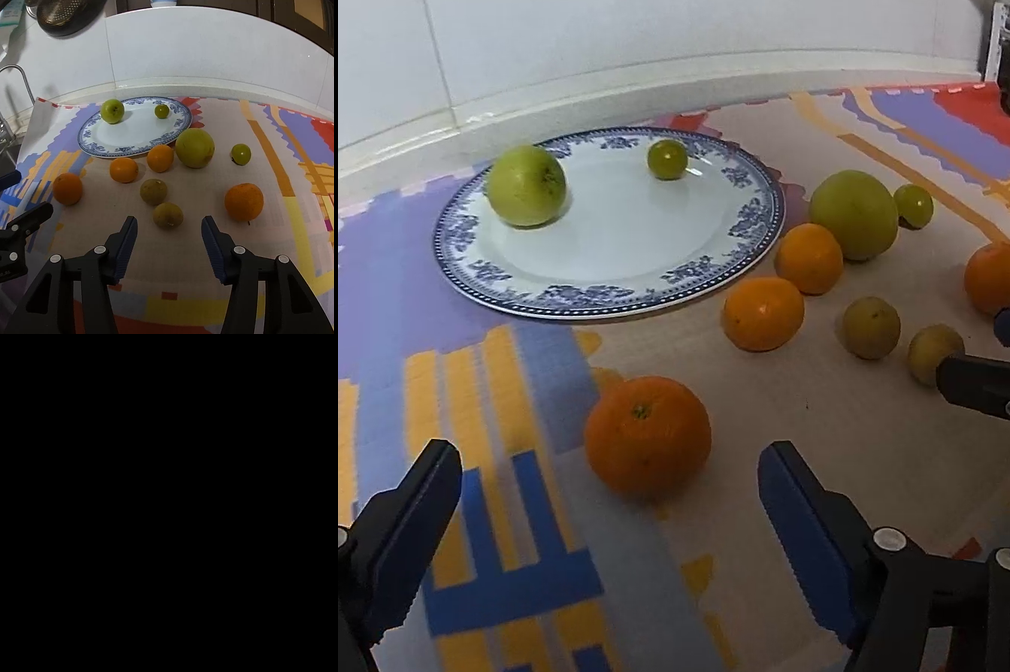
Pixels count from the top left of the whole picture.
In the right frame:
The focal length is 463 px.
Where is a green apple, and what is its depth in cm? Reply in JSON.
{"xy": [526, 187], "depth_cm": 25.7}
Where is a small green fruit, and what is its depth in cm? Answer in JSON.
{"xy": [665, 160], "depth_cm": 29.7}
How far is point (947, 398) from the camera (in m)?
0.13
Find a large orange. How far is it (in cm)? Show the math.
Location: (647, 436)
Endpoints: (585, 445), (711, 433)
Size in the image = sqrt((711 - 585)^2 + (445 - 433)^2) = 127 px
True size ≈ 4.1 cm
Depth = focal length * true size / size in the image = 463 * 4.1 / 127 = 14.9 cm
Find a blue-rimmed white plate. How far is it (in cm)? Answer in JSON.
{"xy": [713, 277], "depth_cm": 21.5}
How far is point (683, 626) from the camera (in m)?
0.12
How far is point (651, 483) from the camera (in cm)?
13.8
